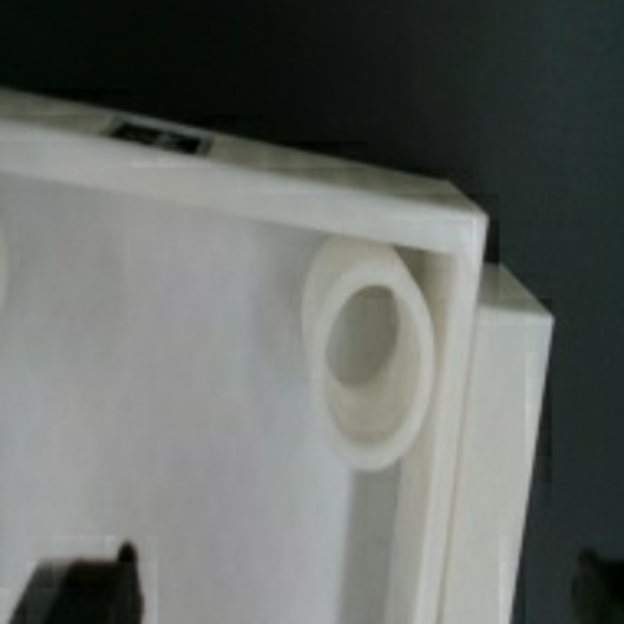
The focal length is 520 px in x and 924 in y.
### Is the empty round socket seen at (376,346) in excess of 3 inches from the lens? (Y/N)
Y

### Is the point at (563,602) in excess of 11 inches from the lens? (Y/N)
N

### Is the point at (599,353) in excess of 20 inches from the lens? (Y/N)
N

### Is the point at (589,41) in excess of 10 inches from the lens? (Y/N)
N

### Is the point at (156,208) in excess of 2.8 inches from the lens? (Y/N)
Y

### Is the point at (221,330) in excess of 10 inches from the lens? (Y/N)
N

